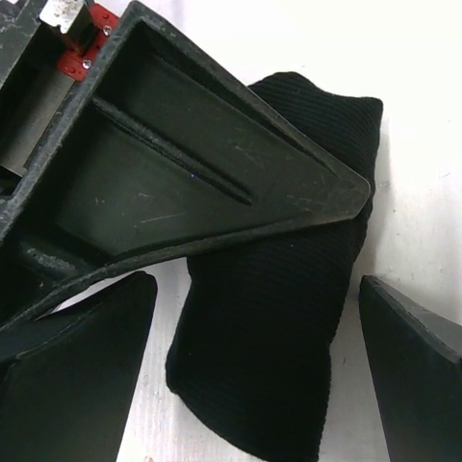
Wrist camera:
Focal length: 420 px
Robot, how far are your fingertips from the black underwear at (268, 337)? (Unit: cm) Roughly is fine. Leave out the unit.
3
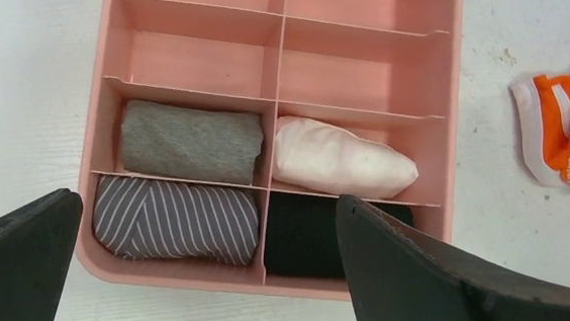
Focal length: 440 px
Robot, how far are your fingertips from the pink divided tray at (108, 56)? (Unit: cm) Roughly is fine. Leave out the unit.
17
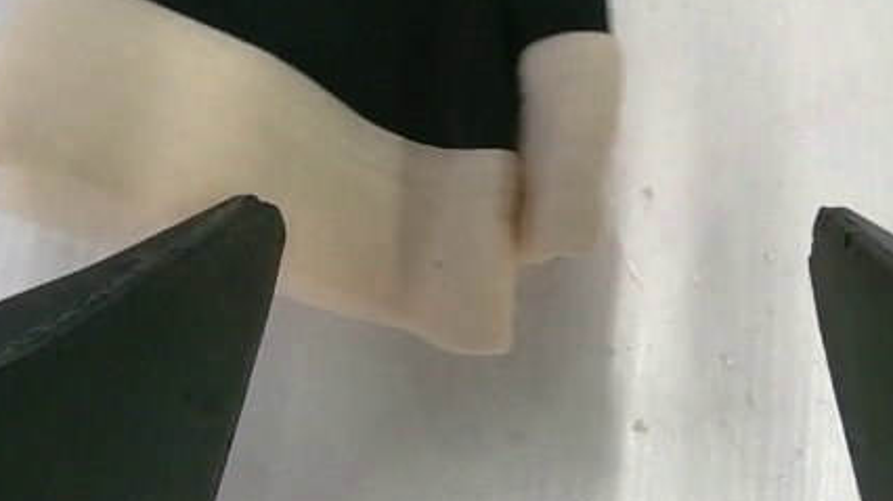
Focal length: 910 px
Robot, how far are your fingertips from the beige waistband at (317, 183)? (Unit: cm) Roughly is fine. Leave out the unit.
5
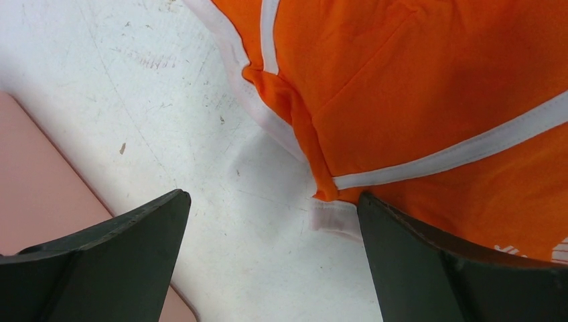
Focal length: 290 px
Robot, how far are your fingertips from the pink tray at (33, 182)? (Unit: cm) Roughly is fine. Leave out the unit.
21
